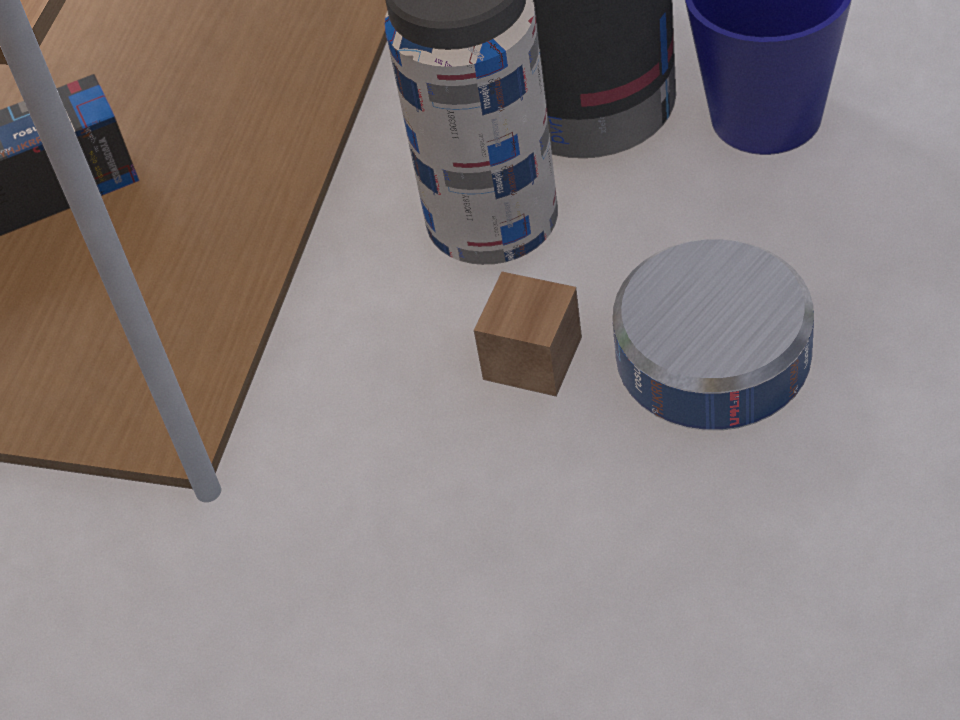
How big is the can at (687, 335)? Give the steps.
Real size ≈ 8.2 cm
Edge pixels: (614, 335), (812, 335)
Size in the image = 812 - 614 = 198 px
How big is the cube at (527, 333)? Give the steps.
Real size ≈ 4.8 cm
Edge pixels: (515, 386), (540, 279)
Size in the image = sqrt((540 - 515)^2 + (386 - 279)^2) = 110 px
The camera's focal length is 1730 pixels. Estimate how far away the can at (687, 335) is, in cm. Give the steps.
Distance = focal length * real size / size in the image = 1730 * 8.2 / 198 = 71.6 cm
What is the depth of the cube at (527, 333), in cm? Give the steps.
Distance = focal length * real size / size in the image = 1730 * 4.8 / 110 = 75.5 cm
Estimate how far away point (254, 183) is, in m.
0.85
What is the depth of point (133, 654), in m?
0.70
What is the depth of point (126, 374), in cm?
78.5
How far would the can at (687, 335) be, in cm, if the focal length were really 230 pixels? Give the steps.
Distance = focal length * real size / size in the image = 230 * 8.2 / 198 = 9.5 cm
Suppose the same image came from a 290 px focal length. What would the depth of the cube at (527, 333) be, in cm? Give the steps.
Distance = focal length * real size / size in the image = 290 * 4.8 / 110 = 12.7 cm
